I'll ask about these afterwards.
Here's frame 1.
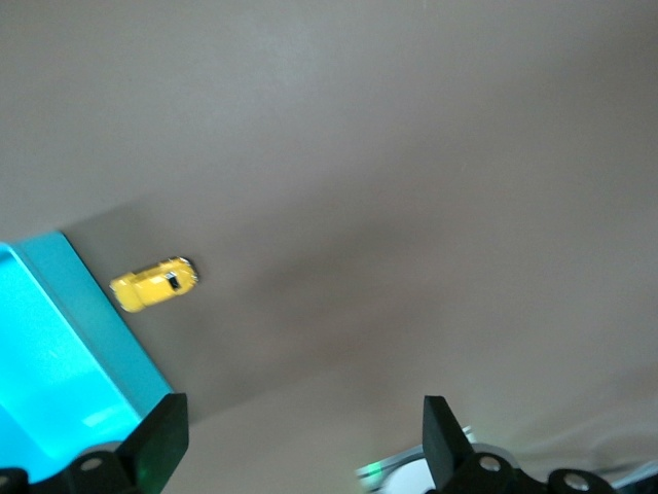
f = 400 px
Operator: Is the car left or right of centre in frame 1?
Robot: left
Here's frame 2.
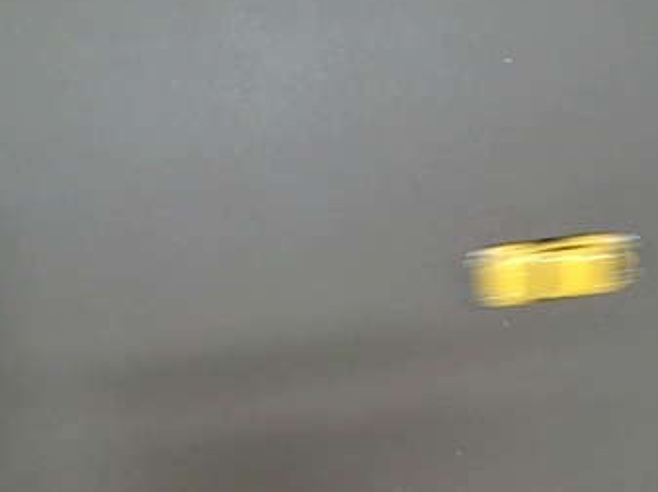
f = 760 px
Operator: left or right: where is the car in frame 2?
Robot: right
